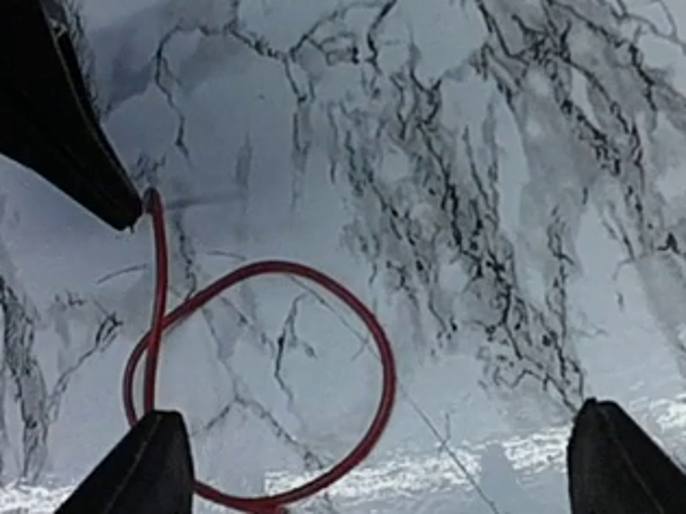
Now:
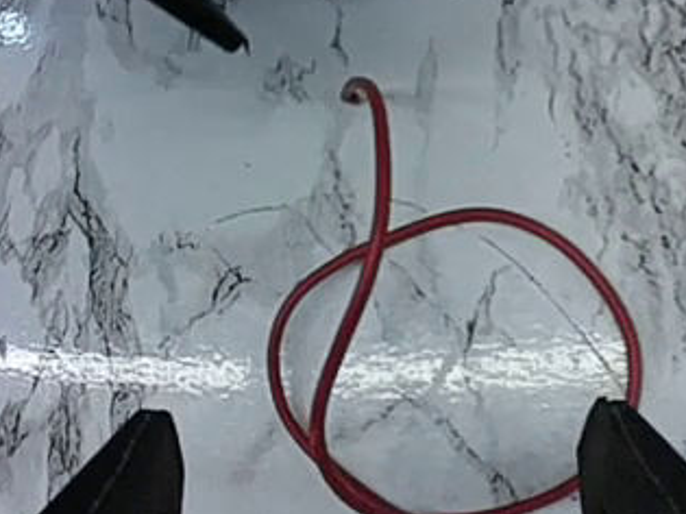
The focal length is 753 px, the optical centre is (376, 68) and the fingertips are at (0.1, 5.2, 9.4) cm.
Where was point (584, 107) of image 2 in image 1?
[356, 172]
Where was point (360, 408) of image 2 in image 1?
[205, 411]
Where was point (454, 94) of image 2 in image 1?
[263, 171]
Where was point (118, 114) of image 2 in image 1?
[23, 207]
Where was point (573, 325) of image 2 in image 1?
[354, 333]
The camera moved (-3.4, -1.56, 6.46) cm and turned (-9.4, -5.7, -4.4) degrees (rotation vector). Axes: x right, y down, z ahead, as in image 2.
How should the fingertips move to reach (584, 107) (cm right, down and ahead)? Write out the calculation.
Match in image 1: (356, 172)
Lens distortion: small
With the camera's turn undone = (356, 172) rotated by (9.4, 5.7, 4.4) degrees = (428, 49)
Parallax in x = 428 - 584 = -156 px
Pixels from centre = 428 - 376 = 52 px
Depth = (focal length * move right - pixels from centre * move ahead) / parallax = (753 * (-3.4) - 52 * 6.46) / (-156) = (-2560.2 - 335.92) / (-156) = -2896.12 / (-156) = 18.6 cm
Right of the camera: about 5.3 cm
Down from the camera: about 1.0 cm
Offset = (right, down, depth) - fingertips = (5.3, 1.0, 18.6) - (0.1, 5.2, 9.4) = (5.2, -4.2, 9.2) cm
Between the fingers? no
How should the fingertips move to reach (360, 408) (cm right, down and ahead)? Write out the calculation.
Match in image 1: (205, 411)
Lens distortion: too large to triangulate
Depth: about 17.2 cm
Right of the camera: about -0.4 cm
Down from the camera: about 8.3 cm
Offset = (right, down, depth) - fingertips = (-0.4, 8.3, 17.2) - (0.1, 5.2, 9.4) = (-0.5, 3.1, 7.8) cm
Between the fingers? no
